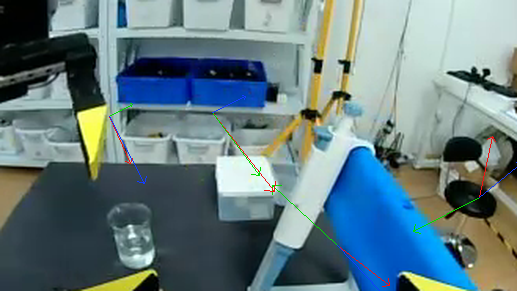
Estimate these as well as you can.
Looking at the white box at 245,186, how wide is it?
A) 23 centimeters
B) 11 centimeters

B)

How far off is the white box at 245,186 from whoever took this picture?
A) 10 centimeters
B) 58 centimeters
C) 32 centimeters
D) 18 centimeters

B)

